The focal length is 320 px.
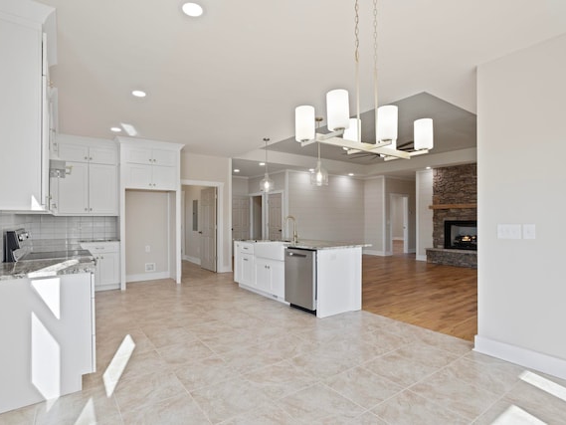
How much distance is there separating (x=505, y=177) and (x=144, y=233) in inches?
227

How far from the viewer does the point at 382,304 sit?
4.51 meters

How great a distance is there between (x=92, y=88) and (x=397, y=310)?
4436 mm

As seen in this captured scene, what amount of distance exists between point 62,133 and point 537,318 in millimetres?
6485

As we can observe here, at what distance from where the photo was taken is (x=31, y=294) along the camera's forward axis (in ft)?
6.73

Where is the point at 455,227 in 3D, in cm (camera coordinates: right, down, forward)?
(444, 39, 846)

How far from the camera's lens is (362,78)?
3238 mm

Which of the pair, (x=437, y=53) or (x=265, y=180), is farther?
(x=265, y=180)

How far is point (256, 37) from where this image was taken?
250cm

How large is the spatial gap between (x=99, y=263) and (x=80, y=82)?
10.3 feet

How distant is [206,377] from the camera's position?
2423 millimetres

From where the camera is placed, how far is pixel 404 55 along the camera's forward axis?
2789mm

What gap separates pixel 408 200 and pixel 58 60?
34.6 feet

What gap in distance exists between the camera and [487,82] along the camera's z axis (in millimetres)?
2920

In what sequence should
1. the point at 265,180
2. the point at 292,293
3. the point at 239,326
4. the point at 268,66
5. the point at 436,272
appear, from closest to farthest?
the point at 268,66 < the point at 239,326 < the point at 292,293 < the point at 265,180 < the point at 436,272

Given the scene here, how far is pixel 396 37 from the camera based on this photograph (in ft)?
8.25

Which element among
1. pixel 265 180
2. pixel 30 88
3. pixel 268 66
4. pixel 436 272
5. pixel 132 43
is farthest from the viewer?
pixel 436 272

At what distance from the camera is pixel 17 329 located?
2006mm

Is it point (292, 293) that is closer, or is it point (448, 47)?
point (448, 47)

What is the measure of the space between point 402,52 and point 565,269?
2.12 metres

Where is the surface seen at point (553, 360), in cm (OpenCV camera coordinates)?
(206, 113, 252)

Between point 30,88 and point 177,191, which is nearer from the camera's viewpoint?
point 30,88

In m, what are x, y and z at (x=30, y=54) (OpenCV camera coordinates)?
(-1.67, -1.05, 2.07)
